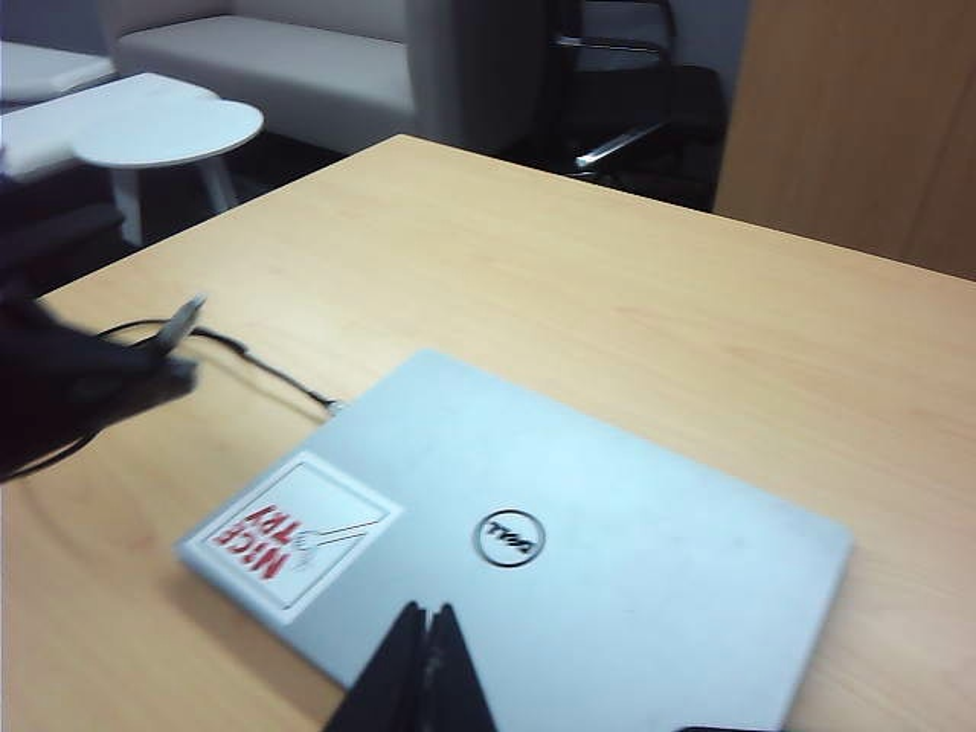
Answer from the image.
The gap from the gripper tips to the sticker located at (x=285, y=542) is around 33.4 centimetres.
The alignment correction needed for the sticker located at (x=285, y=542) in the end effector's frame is 11.8 centimetres left and 21.7 centimetres down.
